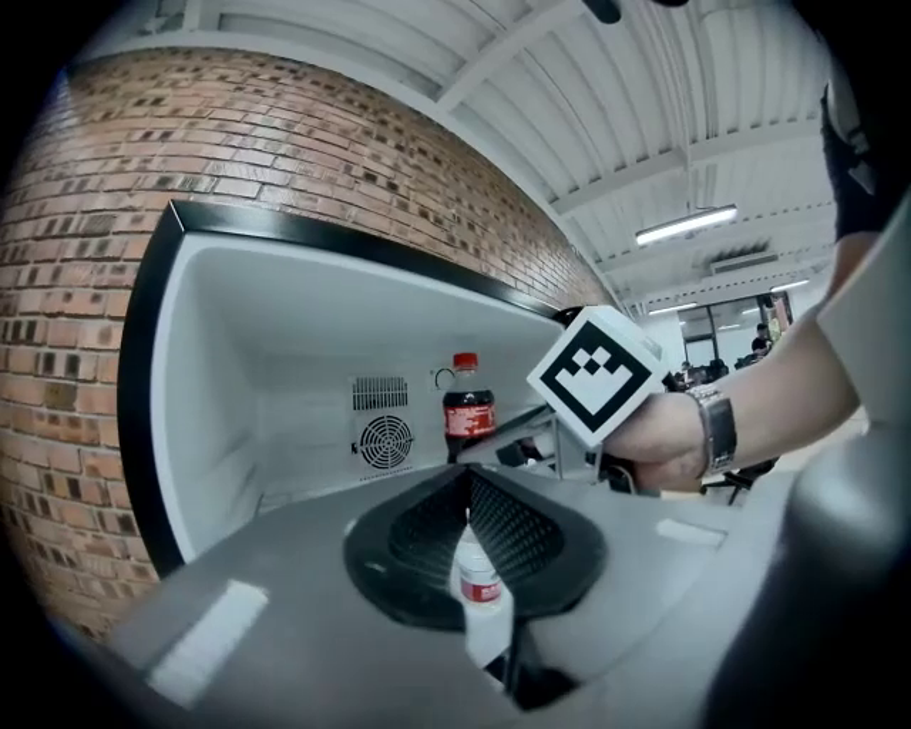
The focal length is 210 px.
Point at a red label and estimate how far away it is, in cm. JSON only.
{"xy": [470, 422], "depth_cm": 22.0}
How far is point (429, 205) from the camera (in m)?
0.674
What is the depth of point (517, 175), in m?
1.270
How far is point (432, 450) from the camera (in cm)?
35.1
